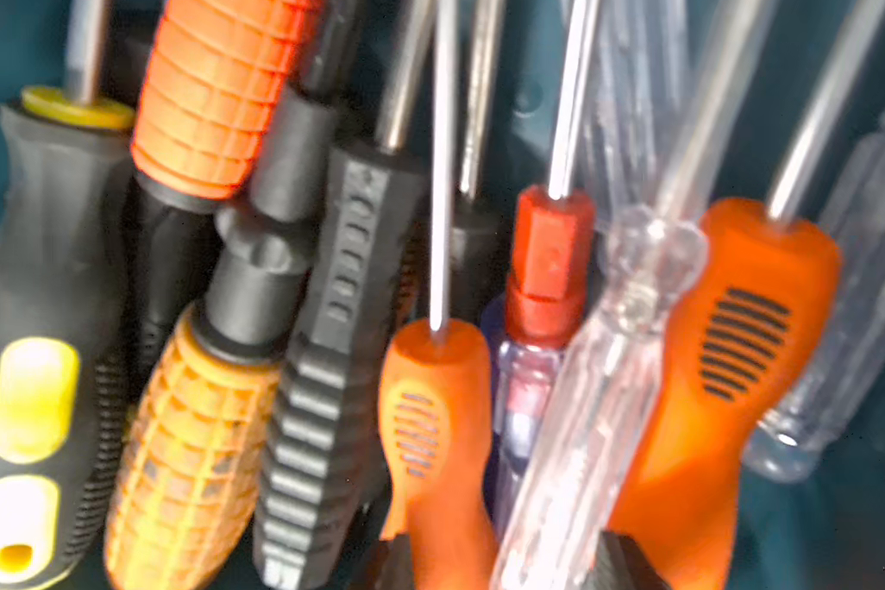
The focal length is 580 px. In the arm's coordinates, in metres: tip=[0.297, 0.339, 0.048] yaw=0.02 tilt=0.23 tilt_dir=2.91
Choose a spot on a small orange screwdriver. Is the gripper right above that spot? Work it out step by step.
Small orange screwdriver: pixel (433, 428)
Going straight down, the gripper lands at: (512, 566)
Error right in the image ≈ -0.012 m
Error up in the image ≈ 0.025 m
Image right, in the arm's axes = (cos(yaw), sin(yaw)) = (cos(0.02), sin(0.02)) = (1.000, 0.020)
Image up, in the arm's axes = (-sin(yaw), cos(yaw)) = (-0.020, 1.000)
Move = error right * image right + error up * image up = -0.012 * (1.000, 0.020) + 0.025 * (-0.020, 1.000) = (-0.013, 0.025) m
New position = tip + move = (0.297, 0.339) + (-0.013, 0.025) = (0.284, 0.364) m
Length of the move = sqrt((-0.013)^2 + 0.025^2) = 0.028 m
Lined up (within 0.02 m)? 0.028 >= 0.02, so no
